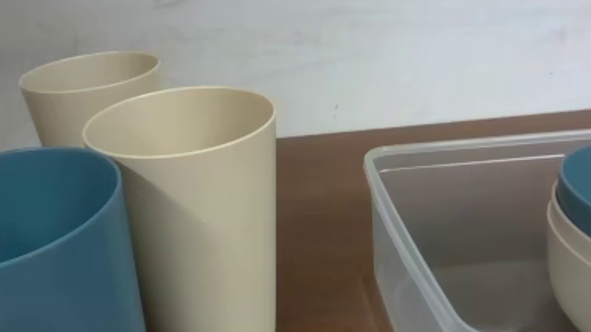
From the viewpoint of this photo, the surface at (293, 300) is 0.366 m away.
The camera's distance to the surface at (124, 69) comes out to 0.352 m.
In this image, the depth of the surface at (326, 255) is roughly 0.414 m.
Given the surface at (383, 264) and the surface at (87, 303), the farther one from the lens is the surface at (383, 264).
